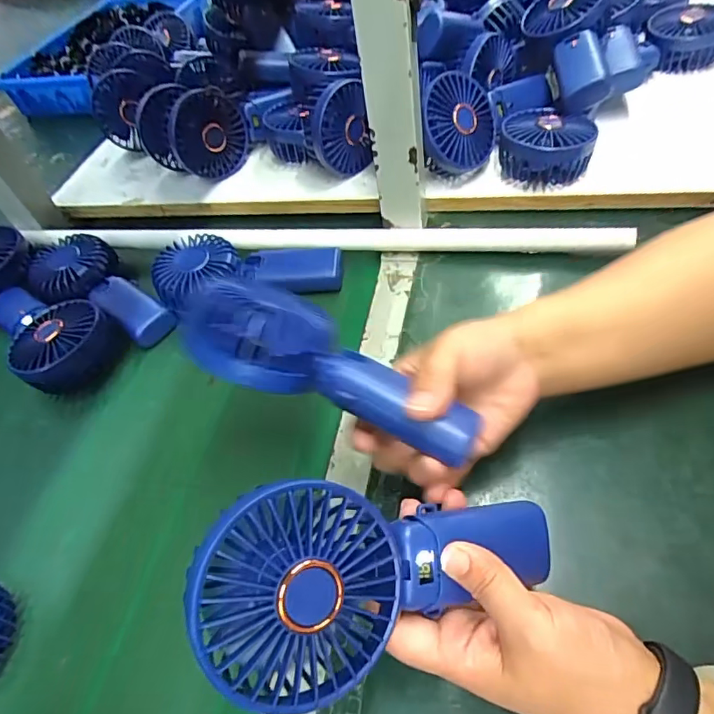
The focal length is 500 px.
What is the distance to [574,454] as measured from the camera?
0.34m

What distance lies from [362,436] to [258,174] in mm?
414

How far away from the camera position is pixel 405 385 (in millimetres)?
283

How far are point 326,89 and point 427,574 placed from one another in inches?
18.06

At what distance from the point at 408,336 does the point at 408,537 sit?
0.712 ft

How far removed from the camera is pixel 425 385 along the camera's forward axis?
25.8cm

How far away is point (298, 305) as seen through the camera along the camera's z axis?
305mm

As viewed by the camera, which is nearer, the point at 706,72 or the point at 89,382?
the point at 89,382

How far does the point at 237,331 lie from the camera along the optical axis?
0.27 meters

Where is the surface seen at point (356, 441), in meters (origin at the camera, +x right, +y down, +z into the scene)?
(0.000, 0.048, 0.282)

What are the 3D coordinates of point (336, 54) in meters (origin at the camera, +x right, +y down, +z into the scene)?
(-0.021, -0.325, 0.563)

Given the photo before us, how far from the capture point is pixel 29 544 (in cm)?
36.8

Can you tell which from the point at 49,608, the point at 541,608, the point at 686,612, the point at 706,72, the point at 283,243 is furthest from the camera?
the point at 706,72

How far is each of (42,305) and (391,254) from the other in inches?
13.35

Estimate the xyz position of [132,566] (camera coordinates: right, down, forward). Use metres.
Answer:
(-0.155, 0.145, 0.344)

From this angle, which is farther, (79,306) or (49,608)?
(79,306)

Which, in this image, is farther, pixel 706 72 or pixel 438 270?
pixel 706 72

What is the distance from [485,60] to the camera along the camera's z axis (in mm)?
524

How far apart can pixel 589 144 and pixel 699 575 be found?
1.178ft

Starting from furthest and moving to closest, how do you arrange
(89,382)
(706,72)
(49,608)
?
1. (706,72)
2. (89,382)
3. (49,608)

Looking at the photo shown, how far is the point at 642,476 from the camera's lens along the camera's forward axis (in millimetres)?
322

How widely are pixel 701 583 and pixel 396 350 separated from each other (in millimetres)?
261

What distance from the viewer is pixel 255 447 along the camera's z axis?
39.0 cm
